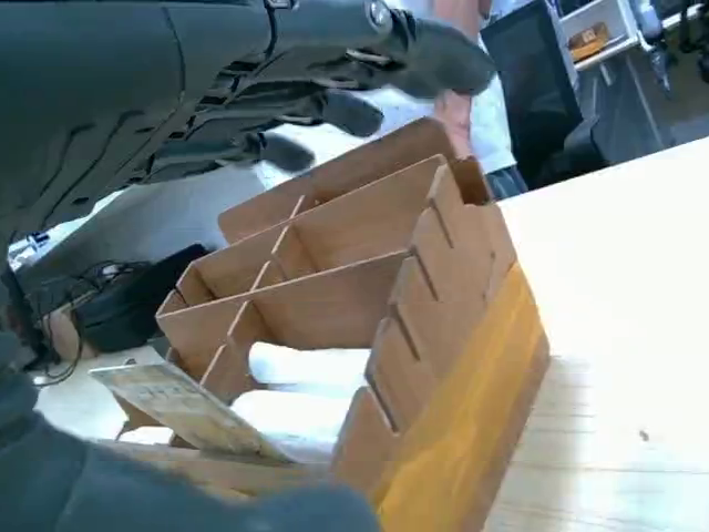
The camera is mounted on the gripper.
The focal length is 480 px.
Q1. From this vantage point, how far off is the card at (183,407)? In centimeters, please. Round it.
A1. Approximately 14 cm

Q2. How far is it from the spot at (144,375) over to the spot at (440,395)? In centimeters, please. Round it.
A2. Approximately 10 cm

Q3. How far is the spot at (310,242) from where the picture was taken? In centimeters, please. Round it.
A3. Approximately 26 cm

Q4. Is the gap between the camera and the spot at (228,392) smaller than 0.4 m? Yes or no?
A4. Yes

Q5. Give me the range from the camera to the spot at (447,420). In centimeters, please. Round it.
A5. Approximately 17 cm

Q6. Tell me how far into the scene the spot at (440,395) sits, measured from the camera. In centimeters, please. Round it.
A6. Approximately 17 cm

